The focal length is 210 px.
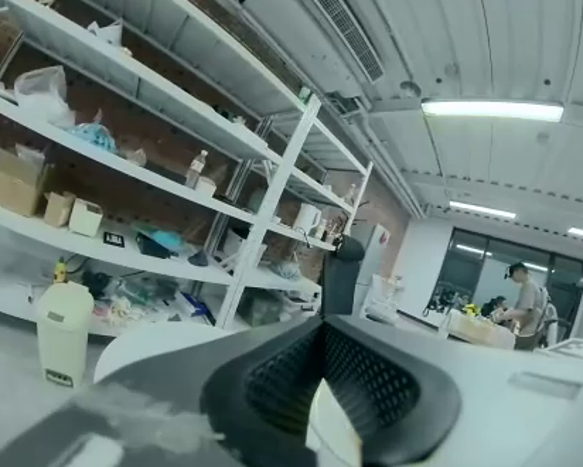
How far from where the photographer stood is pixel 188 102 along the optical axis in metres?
0.862

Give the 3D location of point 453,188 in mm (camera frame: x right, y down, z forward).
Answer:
(2597, -665, 2823)

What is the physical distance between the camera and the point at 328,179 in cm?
257.3

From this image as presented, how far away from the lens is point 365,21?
1184 millimetres

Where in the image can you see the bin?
[65, 327]

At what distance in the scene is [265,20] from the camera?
125.5 centimetres

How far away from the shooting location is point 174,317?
1274mm

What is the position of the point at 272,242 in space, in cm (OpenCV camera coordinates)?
(-20.2, 9.9, 226.2)

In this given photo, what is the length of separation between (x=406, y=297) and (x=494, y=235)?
2.476m

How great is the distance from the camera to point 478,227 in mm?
3834

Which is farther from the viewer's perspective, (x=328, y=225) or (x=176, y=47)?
(x=328, y=225)

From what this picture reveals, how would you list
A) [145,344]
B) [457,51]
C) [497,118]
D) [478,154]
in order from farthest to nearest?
[478,154]
[497,118]
[457,51]
[145,344]

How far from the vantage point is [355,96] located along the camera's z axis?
6.077ft

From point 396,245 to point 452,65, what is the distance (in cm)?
399.2

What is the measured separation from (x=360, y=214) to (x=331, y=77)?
2.094 meters

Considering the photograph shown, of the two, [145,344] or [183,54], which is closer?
[145,344]

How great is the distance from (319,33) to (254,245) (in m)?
1.675

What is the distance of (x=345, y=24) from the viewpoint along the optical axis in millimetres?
1134

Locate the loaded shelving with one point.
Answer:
(139, 153)
